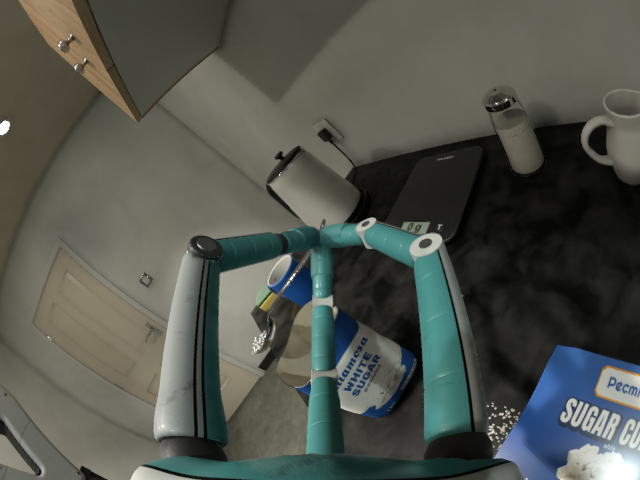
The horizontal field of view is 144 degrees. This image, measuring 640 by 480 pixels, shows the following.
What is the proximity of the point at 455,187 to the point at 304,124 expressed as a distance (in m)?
0.584

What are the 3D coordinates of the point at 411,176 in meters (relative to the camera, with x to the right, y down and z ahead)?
(0.195, -0.135, 0.509)

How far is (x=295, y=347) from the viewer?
0.840 ft

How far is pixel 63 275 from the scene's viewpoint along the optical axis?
4.009ft

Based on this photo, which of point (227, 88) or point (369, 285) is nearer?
point (369, 285)

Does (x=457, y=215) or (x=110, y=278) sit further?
(x=110, y=278)

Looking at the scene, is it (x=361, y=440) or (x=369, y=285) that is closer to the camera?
(x=361, y=440)

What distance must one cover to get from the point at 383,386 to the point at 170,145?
6.346 feet

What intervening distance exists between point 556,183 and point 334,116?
0.587m

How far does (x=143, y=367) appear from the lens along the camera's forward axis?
60.72 inches

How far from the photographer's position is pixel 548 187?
24.8 cm

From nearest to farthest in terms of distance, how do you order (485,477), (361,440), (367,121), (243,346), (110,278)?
(485,477)
(361,440)
(367,121)
(110,278)
(243,346)

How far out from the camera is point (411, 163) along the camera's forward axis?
1.898 feet

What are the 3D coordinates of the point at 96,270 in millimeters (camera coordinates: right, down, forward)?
(-1642, 224, 1361)

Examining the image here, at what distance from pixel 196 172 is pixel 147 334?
51.20 inches

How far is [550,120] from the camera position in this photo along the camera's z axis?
0.904 ft

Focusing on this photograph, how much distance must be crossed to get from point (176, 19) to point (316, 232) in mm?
562

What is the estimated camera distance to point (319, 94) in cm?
61.8

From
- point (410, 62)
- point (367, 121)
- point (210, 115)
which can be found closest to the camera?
point (410, 62)

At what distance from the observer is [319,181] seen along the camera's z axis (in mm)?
550

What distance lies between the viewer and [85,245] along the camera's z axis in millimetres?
1309

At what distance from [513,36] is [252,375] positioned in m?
2.456

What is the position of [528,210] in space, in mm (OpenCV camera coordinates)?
(281, -40, 263)
